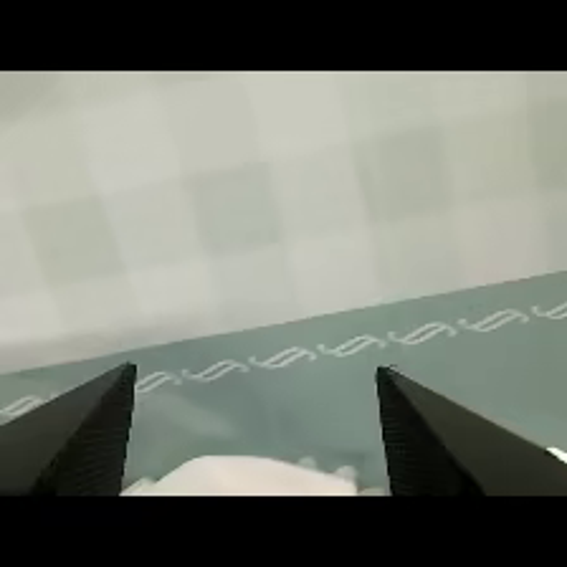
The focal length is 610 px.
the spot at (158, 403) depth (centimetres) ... 31.2
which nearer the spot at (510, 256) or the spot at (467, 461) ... spot at (467, 461)
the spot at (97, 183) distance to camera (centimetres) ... 28.0
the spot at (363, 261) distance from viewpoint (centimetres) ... 29.0
